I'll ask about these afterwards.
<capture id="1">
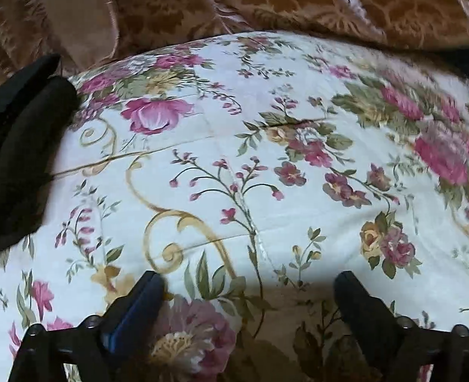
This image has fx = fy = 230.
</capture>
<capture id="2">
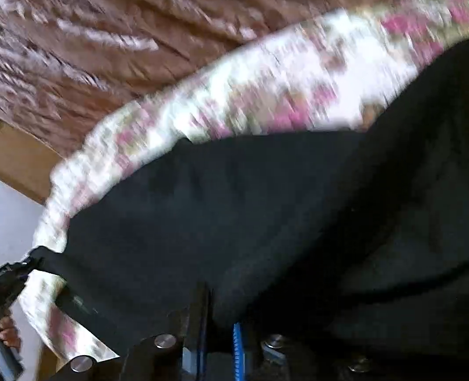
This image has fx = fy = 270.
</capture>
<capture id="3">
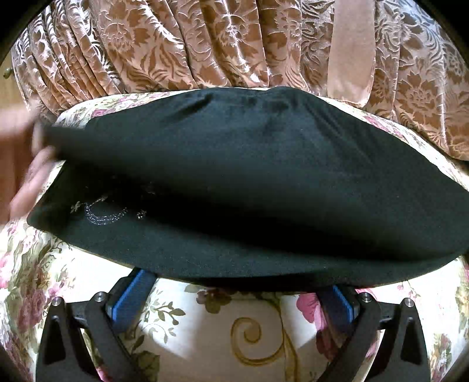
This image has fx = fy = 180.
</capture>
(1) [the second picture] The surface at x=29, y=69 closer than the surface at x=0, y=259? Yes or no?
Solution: Yes.
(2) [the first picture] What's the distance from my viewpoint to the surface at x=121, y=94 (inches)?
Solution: 8.4
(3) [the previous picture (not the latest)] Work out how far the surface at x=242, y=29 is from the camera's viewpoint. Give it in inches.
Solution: 17.7
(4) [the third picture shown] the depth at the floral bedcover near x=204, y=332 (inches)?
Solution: 2.9
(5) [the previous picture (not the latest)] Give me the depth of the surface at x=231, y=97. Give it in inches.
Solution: 14.4
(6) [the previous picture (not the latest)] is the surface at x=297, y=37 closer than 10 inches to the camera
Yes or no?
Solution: No.
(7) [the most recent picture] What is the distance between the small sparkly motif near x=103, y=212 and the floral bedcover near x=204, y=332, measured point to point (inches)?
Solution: 4.2
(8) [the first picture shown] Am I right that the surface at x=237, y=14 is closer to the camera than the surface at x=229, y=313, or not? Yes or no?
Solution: No.
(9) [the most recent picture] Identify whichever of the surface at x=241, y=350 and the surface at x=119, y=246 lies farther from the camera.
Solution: surface at x=119, y=246
